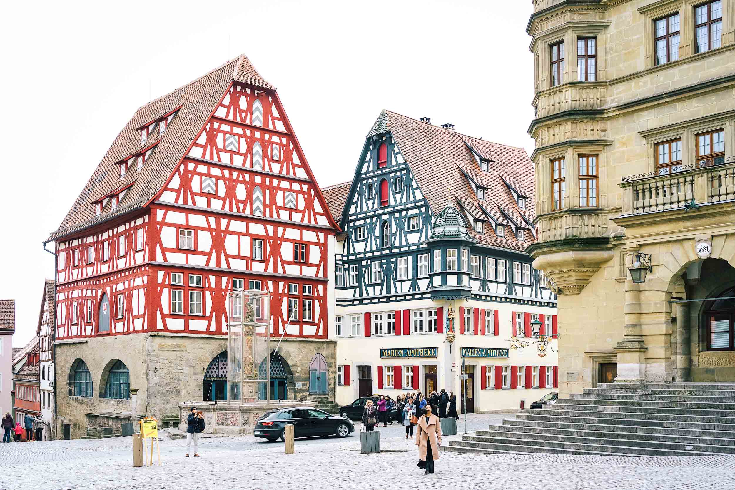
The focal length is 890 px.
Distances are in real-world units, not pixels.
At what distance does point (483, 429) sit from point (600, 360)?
30.0ft

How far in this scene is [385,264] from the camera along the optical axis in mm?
50625

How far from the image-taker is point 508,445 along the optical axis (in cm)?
2222

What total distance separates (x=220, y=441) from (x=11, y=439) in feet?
72.1

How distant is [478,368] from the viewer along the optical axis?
47.9 metres

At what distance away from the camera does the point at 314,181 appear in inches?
1932

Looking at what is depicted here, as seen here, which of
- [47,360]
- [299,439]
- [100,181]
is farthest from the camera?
[47,360]

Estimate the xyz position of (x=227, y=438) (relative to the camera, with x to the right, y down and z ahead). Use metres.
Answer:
(-5.55, 7.63, 35.00)

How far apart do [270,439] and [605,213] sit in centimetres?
1438

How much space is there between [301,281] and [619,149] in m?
26.0

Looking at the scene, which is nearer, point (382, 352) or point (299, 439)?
point (299, 439)

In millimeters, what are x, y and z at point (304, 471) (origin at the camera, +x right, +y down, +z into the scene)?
(-1431, 5166, 20188)

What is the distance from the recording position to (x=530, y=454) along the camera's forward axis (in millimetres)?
21047

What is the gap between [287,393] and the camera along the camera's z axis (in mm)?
46875

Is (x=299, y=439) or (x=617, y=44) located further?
(x=299, y=439)

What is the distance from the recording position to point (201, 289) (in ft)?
144

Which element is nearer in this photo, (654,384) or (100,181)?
(654,384)

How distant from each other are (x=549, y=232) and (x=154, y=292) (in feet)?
72.6

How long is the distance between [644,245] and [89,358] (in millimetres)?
33356

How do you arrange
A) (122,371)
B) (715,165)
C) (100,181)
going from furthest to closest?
(100,181) > (122,371) > (715,165)

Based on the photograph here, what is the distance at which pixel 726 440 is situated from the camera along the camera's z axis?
1864 cm

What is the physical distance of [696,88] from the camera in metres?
23.4

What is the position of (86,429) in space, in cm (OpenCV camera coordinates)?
(-1473, 969, 4650)
